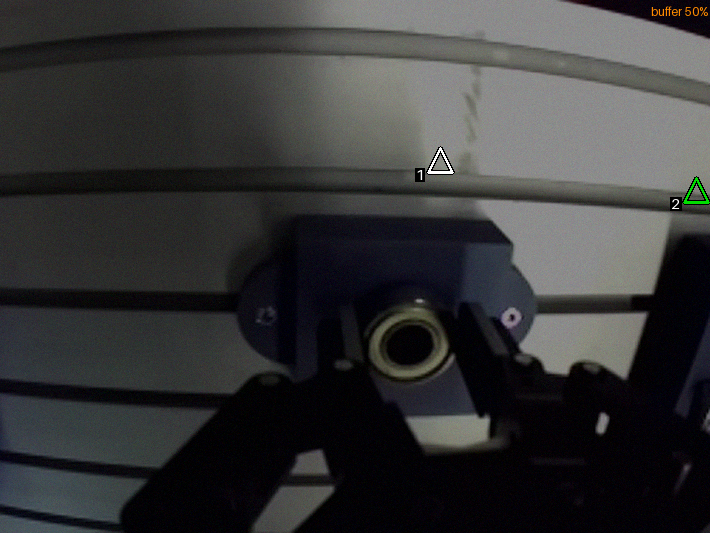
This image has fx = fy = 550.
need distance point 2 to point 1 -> It's about 12.3 centimeters.
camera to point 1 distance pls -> The depth is 19.3 centimeters.
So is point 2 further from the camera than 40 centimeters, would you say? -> no
